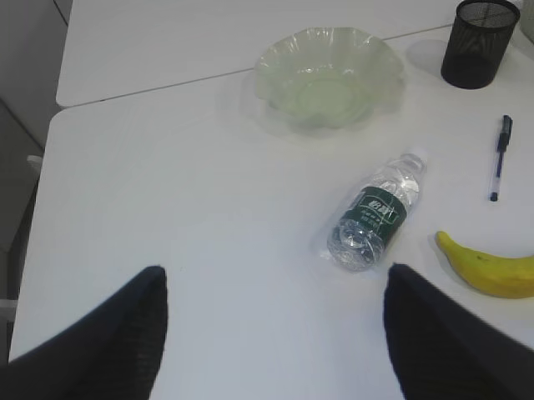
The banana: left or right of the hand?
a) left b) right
b) right
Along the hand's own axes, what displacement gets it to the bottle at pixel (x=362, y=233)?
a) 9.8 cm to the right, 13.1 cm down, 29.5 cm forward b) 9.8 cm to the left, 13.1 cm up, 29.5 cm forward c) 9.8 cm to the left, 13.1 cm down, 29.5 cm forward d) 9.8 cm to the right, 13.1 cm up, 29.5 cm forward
a) 9.8 cm to the right, 13.1 cm down, 29.5 cm forward
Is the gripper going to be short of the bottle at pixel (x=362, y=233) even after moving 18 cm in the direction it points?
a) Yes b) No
a) Yes
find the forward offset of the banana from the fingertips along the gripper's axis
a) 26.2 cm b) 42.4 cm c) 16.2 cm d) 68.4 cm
a) 26.2 cm
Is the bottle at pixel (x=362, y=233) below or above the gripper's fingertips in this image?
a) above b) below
a) above
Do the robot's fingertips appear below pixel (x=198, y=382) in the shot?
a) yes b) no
b) no
